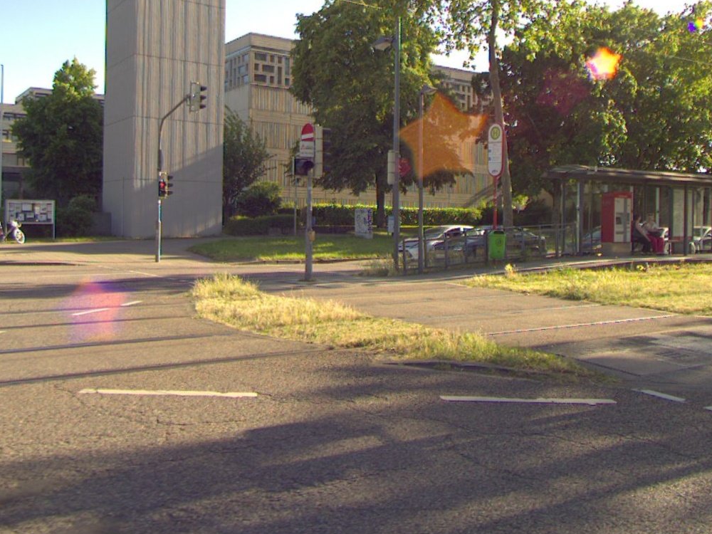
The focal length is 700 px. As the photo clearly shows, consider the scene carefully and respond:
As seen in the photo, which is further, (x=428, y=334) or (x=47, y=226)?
(x=47, y=226)

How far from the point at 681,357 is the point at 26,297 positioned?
8.88m

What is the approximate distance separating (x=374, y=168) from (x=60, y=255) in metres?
28.8

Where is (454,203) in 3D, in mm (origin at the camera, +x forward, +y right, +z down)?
(65364, 8983, -5651)

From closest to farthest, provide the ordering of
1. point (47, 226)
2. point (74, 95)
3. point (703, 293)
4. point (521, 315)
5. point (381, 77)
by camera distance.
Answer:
1. point (521, 315)
2. point (703, 293)
3. point (47, 226)
4. point (381, 77)
5. point (74, 95)

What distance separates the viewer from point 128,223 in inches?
1350

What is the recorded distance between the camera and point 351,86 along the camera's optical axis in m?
46.1

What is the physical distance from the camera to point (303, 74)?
164ft

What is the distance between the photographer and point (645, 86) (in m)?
44.0

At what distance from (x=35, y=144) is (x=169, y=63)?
3203cm

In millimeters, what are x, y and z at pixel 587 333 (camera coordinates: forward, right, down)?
(8447, 2659, 726)

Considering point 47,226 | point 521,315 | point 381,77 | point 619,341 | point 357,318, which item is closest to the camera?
point 619,341

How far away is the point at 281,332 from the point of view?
7948 mm

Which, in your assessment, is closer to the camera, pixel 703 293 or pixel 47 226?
pixel 703 293

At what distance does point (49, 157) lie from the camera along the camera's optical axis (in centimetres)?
6056

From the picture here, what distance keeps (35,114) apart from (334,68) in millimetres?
32744

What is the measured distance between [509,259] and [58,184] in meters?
52.6

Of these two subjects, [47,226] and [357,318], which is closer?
[357,318]

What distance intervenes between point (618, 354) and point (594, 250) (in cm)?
1370

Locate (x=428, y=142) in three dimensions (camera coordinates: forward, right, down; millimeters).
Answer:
(45255, 4651, -7753)

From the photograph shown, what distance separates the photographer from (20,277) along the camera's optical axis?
14.3 metres

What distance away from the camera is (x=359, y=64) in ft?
147

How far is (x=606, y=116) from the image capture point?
124 feet
